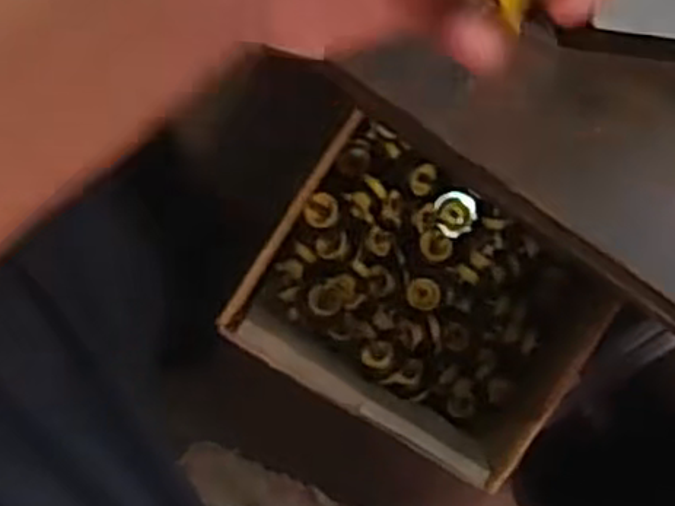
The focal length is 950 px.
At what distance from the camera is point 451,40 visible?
0.844ft

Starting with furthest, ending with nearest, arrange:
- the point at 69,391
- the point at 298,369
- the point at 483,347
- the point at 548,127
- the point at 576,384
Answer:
the point at 576,384 → the point at 483,347 → the point at 298,369 → the point at 548,127 → the point at 69,391

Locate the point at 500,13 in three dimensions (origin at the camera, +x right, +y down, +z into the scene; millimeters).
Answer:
(47, -68, 274)

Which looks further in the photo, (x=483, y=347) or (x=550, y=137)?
(x=483, y=347)

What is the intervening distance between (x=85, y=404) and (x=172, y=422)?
50.4 cm

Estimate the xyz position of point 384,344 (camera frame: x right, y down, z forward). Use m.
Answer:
(0.035, 0.068, 0.701)

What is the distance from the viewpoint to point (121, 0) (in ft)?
0.799

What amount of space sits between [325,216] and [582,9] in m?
0.428

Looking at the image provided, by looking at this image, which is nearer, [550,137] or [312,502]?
[550,137]

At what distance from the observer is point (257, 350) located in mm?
660

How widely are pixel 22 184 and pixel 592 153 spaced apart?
267 mm

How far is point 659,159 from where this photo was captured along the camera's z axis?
0.441 meters

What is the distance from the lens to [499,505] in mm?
887

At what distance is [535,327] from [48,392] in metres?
0.437

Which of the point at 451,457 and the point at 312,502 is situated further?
the point at 312,502

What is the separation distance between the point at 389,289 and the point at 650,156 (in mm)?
301

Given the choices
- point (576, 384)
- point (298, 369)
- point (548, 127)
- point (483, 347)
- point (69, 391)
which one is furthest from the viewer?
point (576, 384)

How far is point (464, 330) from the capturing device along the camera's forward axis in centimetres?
72.5

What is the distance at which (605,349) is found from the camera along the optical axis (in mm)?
853

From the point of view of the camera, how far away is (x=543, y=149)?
0.443m

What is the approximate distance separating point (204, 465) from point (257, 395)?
0.106 meters

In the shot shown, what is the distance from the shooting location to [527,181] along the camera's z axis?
1.467 feet

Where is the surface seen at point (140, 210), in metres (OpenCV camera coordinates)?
(-0.084, -0.018, 0.423)
